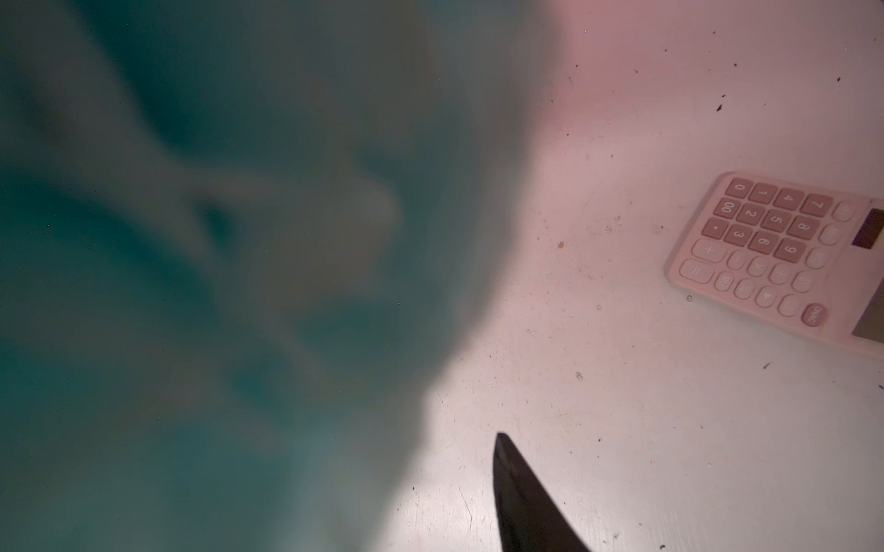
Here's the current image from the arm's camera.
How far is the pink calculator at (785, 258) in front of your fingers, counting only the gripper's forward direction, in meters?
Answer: 0.179 m
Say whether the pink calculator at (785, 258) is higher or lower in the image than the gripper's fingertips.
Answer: Higher
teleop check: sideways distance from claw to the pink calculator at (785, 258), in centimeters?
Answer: Right 30.2 cm
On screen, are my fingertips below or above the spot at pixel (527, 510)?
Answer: Above
